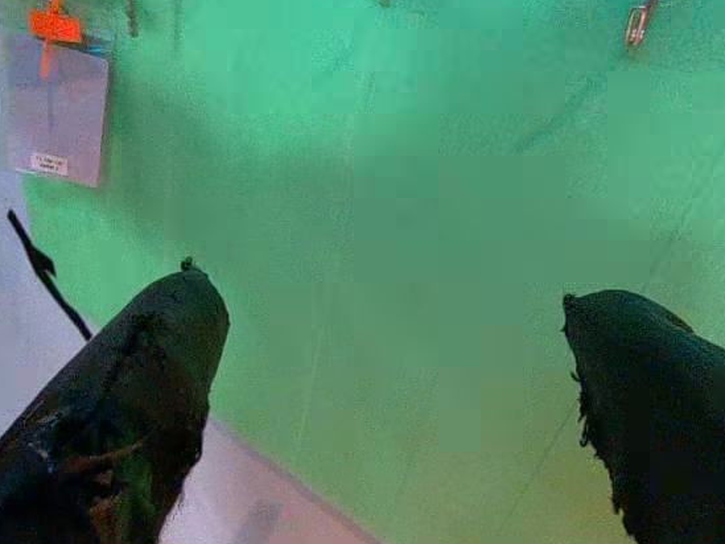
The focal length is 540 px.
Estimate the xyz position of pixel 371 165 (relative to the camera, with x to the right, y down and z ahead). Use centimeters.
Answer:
(0.4, -4.5, 22.7)

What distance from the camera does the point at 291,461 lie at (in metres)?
0.35

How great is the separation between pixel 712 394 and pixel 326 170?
19.1cm

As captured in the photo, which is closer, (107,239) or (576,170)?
(576,170)

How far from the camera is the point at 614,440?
0.09m

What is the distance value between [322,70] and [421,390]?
0.15 m

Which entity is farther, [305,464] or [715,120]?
[305,464]

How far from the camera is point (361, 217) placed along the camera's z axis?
23.9cm

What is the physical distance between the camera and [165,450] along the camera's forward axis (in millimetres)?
72

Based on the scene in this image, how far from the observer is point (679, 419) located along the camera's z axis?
7.1 centimetres

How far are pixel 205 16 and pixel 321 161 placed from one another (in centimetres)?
8.6

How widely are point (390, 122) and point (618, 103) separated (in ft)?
0.27

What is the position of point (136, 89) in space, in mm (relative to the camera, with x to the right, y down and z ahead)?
(-121, -98, 281)

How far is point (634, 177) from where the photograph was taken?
17.5 centimetres

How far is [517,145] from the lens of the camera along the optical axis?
19.1 cm

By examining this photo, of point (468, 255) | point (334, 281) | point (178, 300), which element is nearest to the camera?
point (178, 300)

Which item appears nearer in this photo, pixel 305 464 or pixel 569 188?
pixel 569 188

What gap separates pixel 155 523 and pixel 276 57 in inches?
7.98

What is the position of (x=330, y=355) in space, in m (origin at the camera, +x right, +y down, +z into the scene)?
(-0.017, 0.045, 0.287)

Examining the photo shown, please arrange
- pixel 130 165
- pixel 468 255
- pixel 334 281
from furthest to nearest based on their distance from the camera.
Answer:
pixel 130 165 > pixel 334 281 > pixel 468 255

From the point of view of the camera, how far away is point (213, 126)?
26.4 centimetres

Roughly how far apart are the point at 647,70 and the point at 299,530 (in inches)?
14.15

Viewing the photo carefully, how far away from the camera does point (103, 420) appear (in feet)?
0.20
